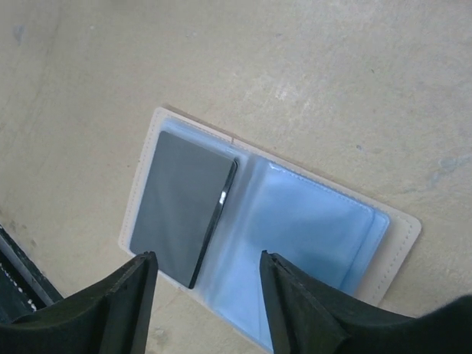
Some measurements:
**Question:** How big is the gap between the gripper tips and the card holder located at (296,216)?
1. 5.3 cm
2. 2.6 cm
**Answer:** 1

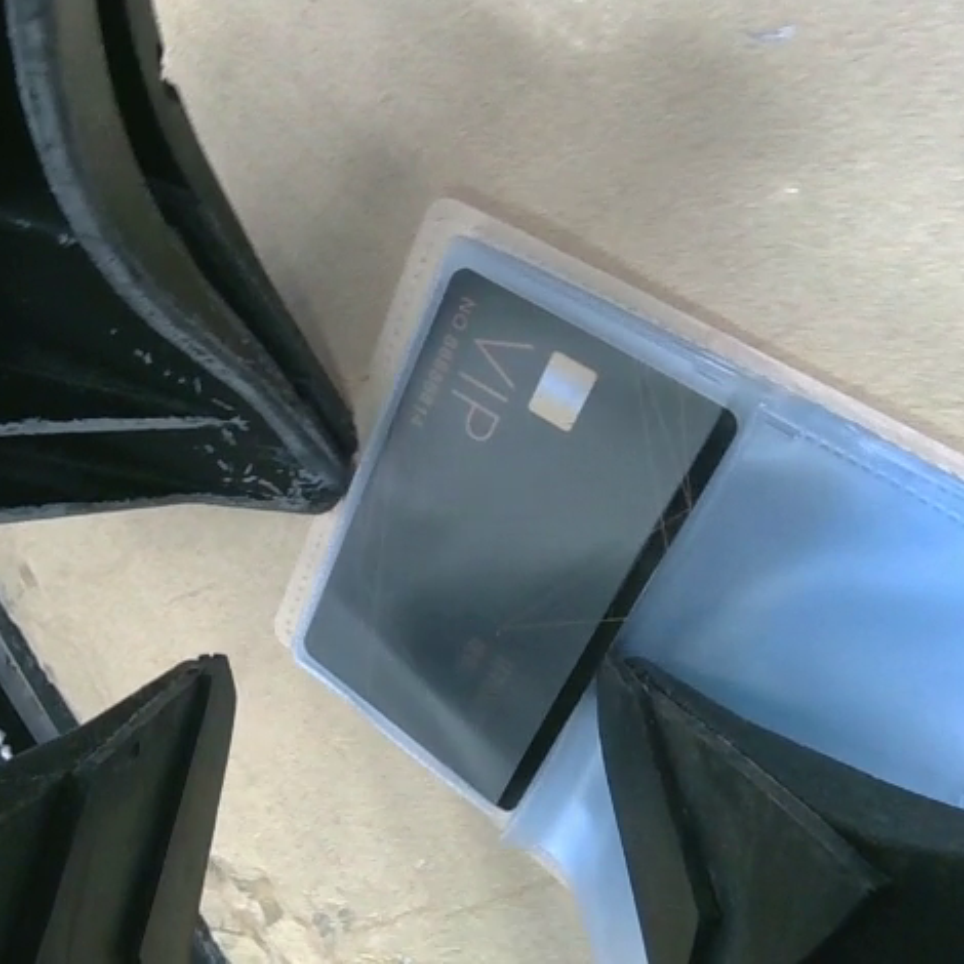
**Question:** How big is the gap between the gripper tips and the dark credit card located at (552,450)?
1. 2.0 cm
2. 4.3 cm
**Answer:** 2

